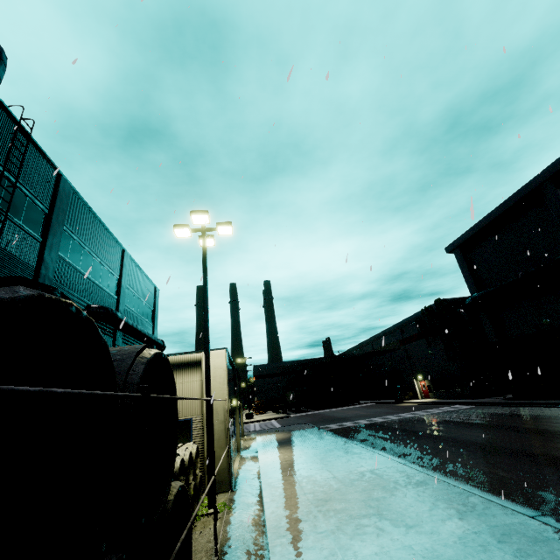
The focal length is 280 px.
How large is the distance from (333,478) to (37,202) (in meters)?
17.0

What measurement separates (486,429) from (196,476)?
1529cm

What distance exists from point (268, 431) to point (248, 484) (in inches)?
619

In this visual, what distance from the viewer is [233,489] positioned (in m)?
10.1

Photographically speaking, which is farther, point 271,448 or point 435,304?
point 435,304

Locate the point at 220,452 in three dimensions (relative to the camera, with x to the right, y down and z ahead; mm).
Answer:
(-2203, 6447, 10445)

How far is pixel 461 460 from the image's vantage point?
10.4 metres

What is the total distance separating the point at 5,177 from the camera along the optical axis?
11.0 meters

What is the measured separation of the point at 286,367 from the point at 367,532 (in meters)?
67.4

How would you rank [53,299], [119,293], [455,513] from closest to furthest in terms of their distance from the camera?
[53,299] < [455,513] < [119,293]

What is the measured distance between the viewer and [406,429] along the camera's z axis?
1861 cm

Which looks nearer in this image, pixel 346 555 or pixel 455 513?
pixel 346 555

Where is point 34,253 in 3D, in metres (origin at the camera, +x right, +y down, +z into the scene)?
(-11.05, -1.20, 12.61)

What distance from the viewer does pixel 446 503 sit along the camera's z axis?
6.46 meters

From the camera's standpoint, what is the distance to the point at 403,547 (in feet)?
16.4

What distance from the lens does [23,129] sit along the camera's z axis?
12.3 metres

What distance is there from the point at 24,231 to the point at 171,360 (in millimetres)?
8522

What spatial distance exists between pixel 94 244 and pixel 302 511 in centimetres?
1840

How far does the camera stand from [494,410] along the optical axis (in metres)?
21.3

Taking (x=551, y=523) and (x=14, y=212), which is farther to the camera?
(x=14, y=212)

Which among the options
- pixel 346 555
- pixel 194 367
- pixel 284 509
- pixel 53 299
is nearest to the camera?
pixel 53 299

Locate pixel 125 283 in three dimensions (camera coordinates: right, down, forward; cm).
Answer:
(-1194, 30, 2166)

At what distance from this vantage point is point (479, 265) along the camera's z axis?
92.0 ft
